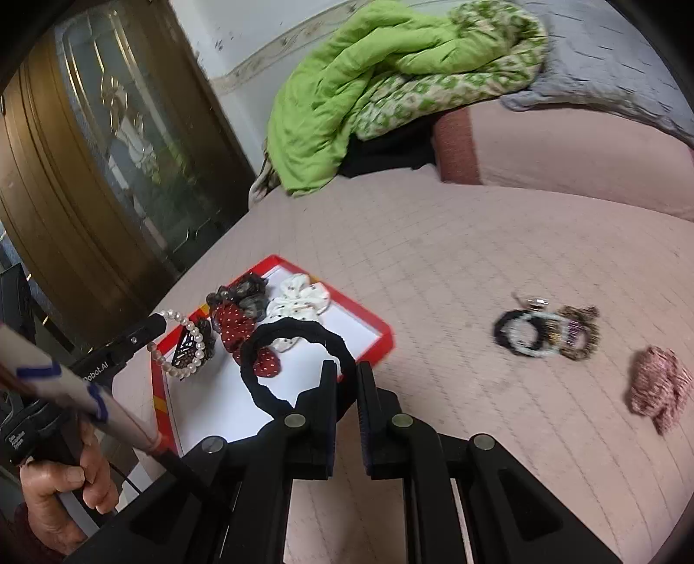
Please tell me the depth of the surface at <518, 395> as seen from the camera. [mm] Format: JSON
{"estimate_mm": 180}
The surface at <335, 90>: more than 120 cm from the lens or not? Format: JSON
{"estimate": false}
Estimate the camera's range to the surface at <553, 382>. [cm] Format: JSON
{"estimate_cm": 17.2}
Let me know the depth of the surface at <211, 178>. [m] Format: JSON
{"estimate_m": 0.937}
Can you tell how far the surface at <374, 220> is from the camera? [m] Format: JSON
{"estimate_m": 0.459}
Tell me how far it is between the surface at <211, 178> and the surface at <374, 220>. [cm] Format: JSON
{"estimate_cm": 85.5}
